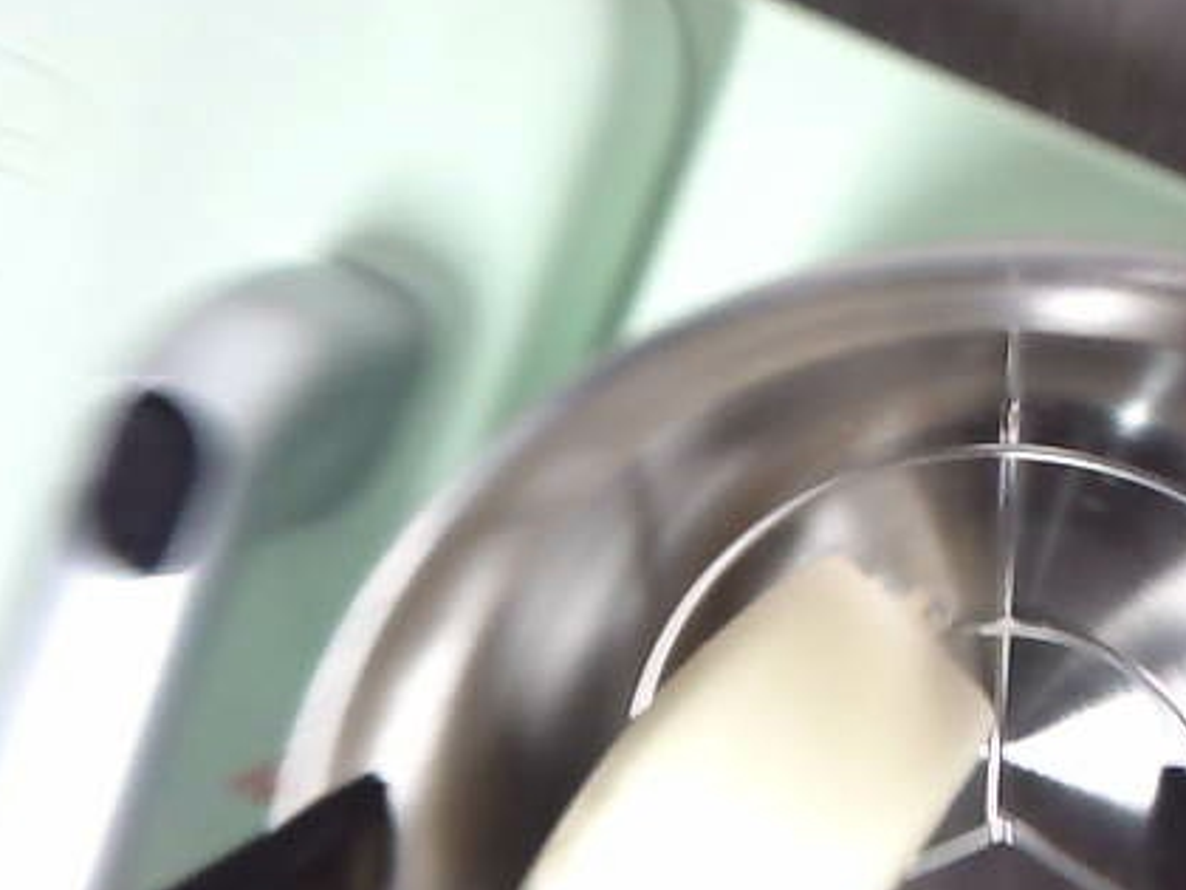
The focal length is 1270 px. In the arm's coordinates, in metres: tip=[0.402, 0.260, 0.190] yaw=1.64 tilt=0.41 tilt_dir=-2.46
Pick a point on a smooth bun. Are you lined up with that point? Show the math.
Smooth bun: pixel (721, 865)
Where the gripper would land: (825, 759)
Gap right in the image ≈ -0.011 m
Gap up in the image ≈ -0.013 m
Image right, in the arm's axes = (cos(yaw), sin(yaw)) = (cos(1.64), sin(1.64)) = (-0.069, 0.998)
Image up, in the arm's axes = (-sin(yaw), cos(yaw)) = (-0.998, -0.069)
Move = gap right × image right + gap up × image up = -0.011 × (-0.069, 0.998) + (-0.013) × (-0.998, -0.069) = (0.014, -0.010) m
New position = tip + move = (0.402, 0.260) + (0.014, -0.010) = (0.416, 0.250) m
Length of the move = √(0.014² + (-0.010)²) = 0.017 m
Lined up (within 0.02 m)? 0.017 < 0.02, so yes
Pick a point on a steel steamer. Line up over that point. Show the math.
Steel steamer: pixel (1173, 625)
Where the gripper would land: (825, 759)
Gap right in the image ≈ 0.040 m
Gap up in the image ≈ 0.013 m
Image right, in the arm's axes = (cos(yaw), sin(yaw)) = (cos(1.64), sin(1.64)) = (-0.069, 0.998)
Image up, in the arm's axes = (-sin(yaw), cos(yaw)) = (-0.998, -0.069)
Move = gap right × image right + gap up × image up = 0.040 × (-0.069, 0.998) + 0.013 × (-0.998, -0.069) = (-0.016, 0.039) m
New position = tip + move = (0.402, 0.260) + (-0.016, 0.039) = (0.386, 0.299) m
Length of the move = √((-0.016)² + 0.039²) = 0.042 m
Lined up before the move (within 0.02 m)? 0.042 ≥ 0.02, so no
